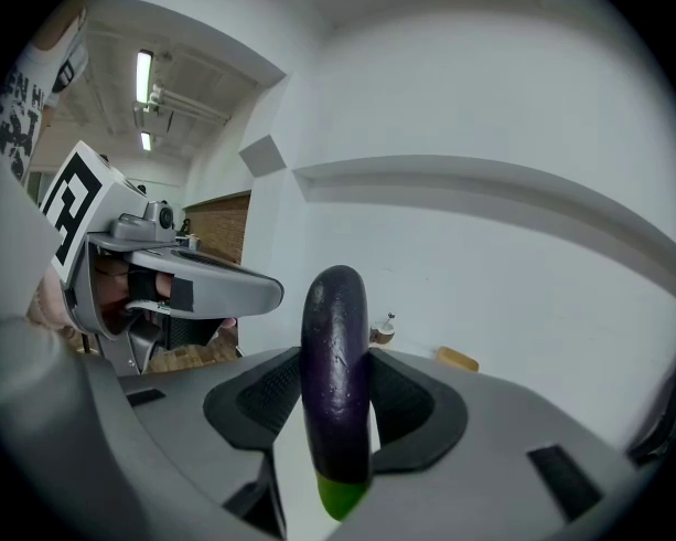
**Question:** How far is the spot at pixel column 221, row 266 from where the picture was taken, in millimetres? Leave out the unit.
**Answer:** 96

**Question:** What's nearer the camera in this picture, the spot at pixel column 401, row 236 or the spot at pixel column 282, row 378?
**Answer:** spot at pixel column 282, row 378

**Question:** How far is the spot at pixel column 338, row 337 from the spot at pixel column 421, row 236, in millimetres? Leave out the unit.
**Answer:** 699

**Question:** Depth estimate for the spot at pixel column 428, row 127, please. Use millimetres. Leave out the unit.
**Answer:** 474

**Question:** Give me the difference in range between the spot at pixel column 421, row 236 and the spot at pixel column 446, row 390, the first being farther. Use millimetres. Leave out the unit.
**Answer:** 614

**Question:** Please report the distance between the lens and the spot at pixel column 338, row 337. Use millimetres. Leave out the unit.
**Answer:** 95

